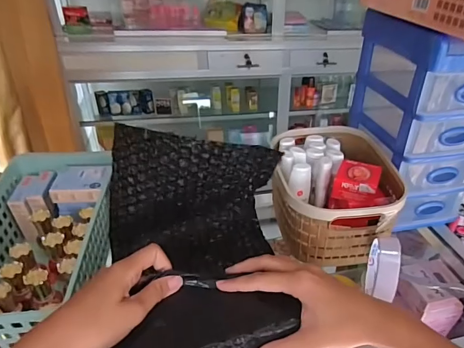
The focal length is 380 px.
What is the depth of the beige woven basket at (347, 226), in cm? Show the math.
Opposite edges: (339, 126), (339, 269)
Actual span ≈ 20.4 cm
Span in the image = 269 - 126 = 143 px
Depth = focal length × actual span / span in the image = 380 × 20.4 / 143 = 54.2 cm
